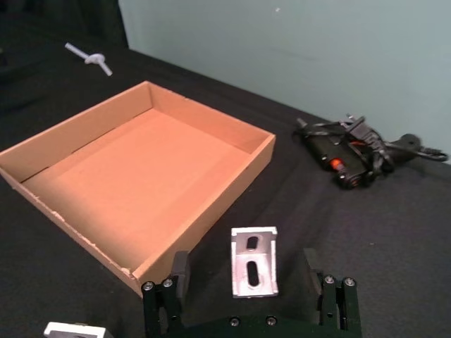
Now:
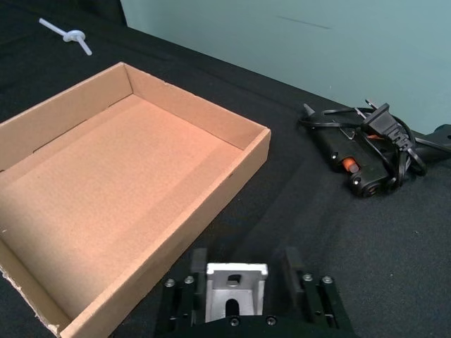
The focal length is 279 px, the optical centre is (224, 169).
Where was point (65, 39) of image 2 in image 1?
[86, 62]
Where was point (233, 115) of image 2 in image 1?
[244, 124]
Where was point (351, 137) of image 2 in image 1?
[337, 143]
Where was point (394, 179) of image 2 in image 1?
[371, 172]
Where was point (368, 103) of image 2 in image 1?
[349, 116]
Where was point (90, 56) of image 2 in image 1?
[109, 76]
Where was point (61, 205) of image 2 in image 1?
[103, 194]
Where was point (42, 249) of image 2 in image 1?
[92, 227]
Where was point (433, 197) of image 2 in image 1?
[401, 189]
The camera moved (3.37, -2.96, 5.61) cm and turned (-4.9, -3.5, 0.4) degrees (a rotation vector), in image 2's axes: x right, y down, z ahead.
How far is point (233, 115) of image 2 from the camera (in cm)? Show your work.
In image 1: (244, 124)
Lens distortion: small
Corrected for the turn = (244, 124) rotated by (4.9, 3.5, -0.4) degrees = (261, 99)
Disparity in x = 261 - 233 = 28 px
Pixels from centre = 261 - 224 = 37 px
Depth = (focal length * move right - pixels from centre * move ahead) / disparity = (279 * 3.37 - 37 * 5.61) / 28 = (940.23 - 207.57) / 28 = 732.66 / 28 = 26.2 cm
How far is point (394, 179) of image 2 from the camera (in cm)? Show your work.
In image 1: (371, 172)
Lens distortion: small
Corrected for the turn = (371, 172) rotated by (4.9, 3.5, -0.4) degrees = (394, 147)
Disparity in y = 147 - 179 = -32 px
Pixels from centre = 147 - 169 = -22 px
Depth = (focal length * move down - pixels from centre * move ahead) / disparity = (279 * (-2.96) - (-22) * 5.61) / (-32) = (-825.84 - (-123.42)) / (-32) = -702.42 / (-32) = 22.0 cm
